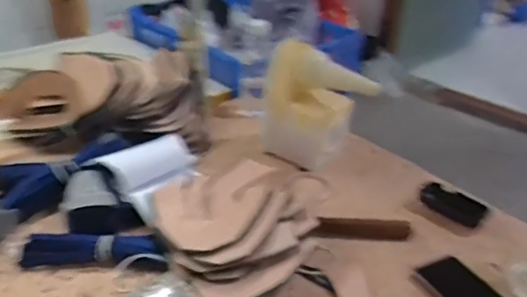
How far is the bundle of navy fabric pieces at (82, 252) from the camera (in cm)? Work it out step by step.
Endpoints: (23, 251), (161, 242)
Actual size: about 18.7 cm
Apparent size = sqrt((161 - 23)^2 + (251 - 242)^2) = 138 px
Focal length: about 520 px
Depth = focal length * actual size / apparent size = 520 * 18.7 / 138 = 70.5 cm
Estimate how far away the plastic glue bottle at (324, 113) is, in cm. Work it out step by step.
Endpoints: (323, 52), (267, 152)
Actual size: about 20.4 cm
Apparent size = sqrt((323 - 267)^2 + (152 - 52)^2) = 115 px
Depth = focal length * actual size / apparent size = 520 * 20.4 / 115 = 92.2 cm
